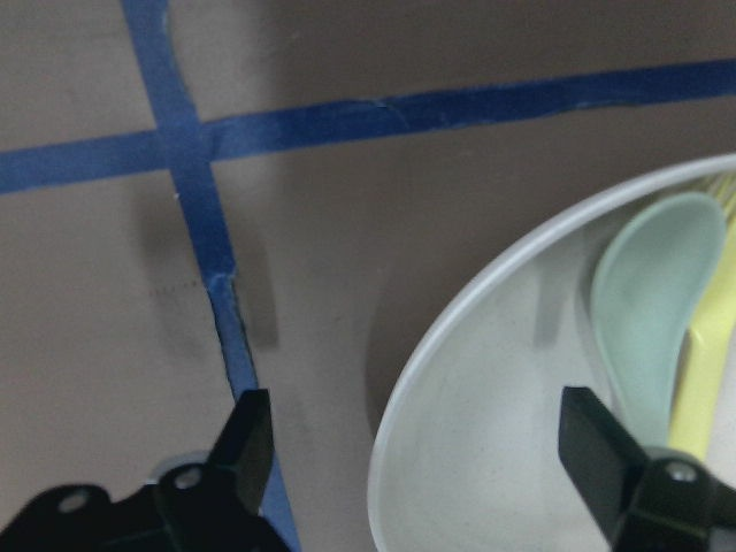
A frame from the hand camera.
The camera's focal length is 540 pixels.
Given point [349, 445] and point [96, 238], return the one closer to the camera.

point [96, 238]

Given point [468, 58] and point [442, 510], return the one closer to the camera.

point [468, 58]

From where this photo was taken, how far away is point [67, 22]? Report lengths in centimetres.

about 11.6 cm

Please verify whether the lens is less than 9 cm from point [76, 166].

no

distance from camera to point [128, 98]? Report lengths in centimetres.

about 12.5 cm

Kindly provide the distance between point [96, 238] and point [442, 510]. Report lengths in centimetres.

about 15.7 cm

